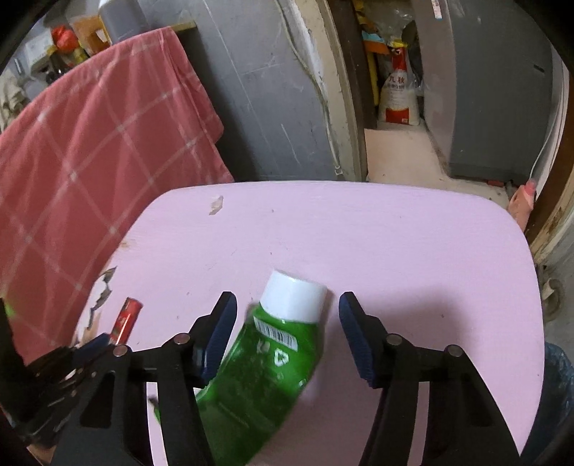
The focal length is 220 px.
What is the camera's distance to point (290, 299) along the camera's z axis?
10.8 centimetres

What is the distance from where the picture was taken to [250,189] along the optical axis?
0.217m

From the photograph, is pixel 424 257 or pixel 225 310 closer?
pixel 225 310

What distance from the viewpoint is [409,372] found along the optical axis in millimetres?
50

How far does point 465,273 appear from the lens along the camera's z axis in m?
0.102

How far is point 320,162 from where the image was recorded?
1.641ft

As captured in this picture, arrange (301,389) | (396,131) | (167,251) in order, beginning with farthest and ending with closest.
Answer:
(396,131) > (167,251) > (301,389)

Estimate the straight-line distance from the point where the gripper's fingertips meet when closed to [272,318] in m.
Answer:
0.020

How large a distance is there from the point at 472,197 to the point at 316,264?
143 millimetres

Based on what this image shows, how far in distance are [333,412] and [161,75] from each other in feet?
1.507

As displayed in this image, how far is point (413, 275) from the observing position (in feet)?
0.381

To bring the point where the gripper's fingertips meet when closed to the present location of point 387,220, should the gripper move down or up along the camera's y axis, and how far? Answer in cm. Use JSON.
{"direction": "up", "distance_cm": 5.0}

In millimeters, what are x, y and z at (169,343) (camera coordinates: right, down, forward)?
(-44, 40, 70)

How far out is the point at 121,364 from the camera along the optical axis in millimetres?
53

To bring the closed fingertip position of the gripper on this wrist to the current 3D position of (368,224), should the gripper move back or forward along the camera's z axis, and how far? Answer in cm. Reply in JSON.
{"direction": "forward", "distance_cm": 1.9}

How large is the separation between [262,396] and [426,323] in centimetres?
9.9

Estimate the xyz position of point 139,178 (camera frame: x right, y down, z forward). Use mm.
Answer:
(-222, -92, 273)

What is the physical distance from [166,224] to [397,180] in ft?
2.853

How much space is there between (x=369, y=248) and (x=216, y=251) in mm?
120

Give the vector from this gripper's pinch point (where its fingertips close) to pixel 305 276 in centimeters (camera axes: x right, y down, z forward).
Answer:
(1.2, -1.3, 1.1)

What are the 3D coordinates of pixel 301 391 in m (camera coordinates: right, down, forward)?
(0.009, 0.081, 0.097)

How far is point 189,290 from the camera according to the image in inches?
6.40

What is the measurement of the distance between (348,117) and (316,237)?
368 mm

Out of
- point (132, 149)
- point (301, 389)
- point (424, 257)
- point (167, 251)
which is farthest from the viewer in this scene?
point (132, 149)

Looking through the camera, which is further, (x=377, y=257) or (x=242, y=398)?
(x=377, y=257)

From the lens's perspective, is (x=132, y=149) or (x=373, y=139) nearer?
(x=132, y=149)

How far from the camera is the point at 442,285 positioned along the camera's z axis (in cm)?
10.5
